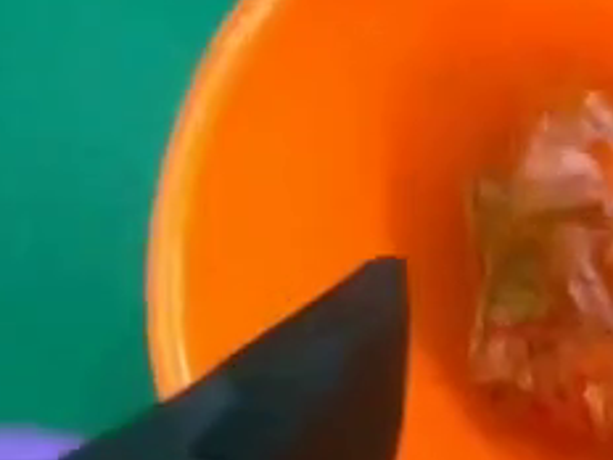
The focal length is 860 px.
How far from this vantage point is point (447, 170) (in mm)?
247

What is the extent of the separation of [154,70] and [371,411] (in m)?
0.321

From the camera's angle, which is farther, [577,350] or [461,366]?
[461,366]

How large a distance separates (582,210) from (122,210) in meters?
0.221

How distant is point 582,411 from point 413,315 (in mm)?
55

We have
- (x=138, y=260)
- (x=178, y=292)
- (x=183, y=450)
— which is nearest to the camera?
(x=183, y=450)

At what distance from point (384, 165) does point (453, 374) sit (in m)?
0.067

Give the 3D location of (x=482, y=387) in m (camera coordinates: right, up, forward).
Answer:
(0.052, -0.046, 0.253)

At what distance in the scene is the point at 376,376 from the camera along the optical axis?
9.0 cm

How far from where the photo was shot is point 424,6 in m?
0.201

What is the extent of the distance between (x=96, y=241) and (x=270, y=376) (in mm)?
329

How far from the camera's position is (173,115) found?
1.250ft

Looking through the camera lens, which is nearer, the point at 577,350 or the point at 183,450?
the point at 183,450

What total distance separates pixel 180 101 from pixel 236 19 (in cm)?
18.9

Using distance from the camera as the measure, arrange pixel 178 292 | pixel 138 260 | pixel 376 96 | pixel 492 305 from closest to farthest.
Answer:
pixel 178 292 → pixel 376 96 → pixel 492 305 → pixel 138 260

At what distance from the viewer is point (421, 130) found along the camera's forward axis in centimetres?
23.3

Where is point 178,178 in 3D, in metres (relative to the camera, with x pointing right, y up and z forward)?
(-0.026, 0.012, 0.199)

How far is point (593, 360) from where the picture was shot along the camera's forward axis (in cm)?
22.5

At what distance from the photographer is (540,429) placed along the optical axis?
244mm

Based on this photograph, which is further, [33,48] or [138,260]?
[33,48]

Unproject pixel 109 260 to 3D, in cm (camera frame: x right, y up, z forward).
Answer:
(-7.8, -1.1, 39.0)

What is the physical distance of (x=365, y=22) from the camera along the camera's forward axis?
0.201m

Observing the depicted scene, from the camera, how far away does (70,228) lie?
0.403 metres
